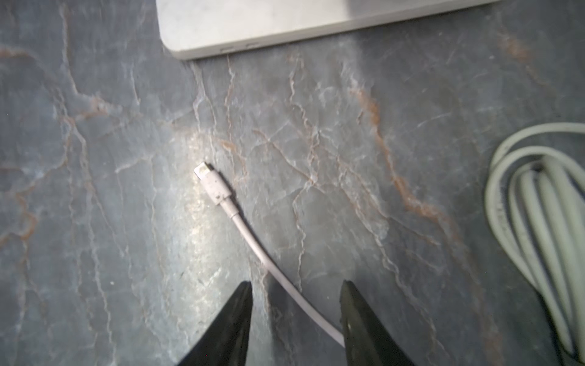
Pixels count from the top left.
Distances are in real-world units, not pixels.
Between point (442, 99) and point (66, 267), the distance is 23.3 centimeters.
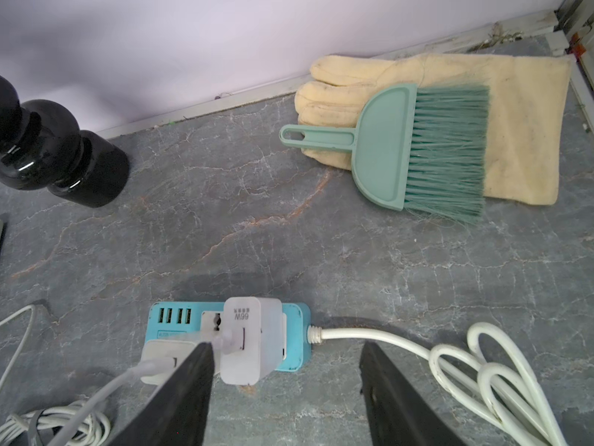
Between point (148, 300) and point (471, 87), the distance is 39.3 centimeters.
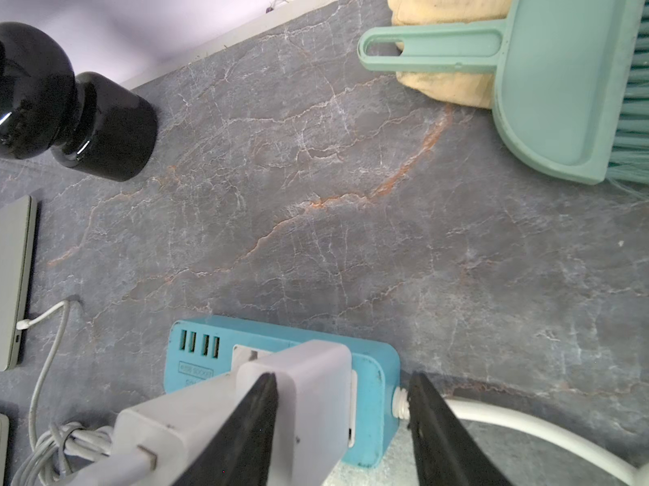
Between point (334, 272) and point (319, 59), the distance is 15.4 centimeters.
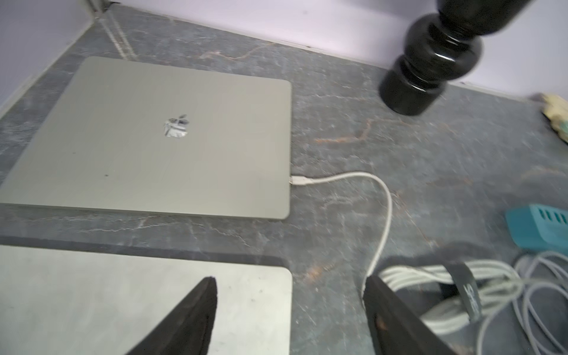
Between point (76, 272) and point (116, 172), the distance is 9.9 centimeters.
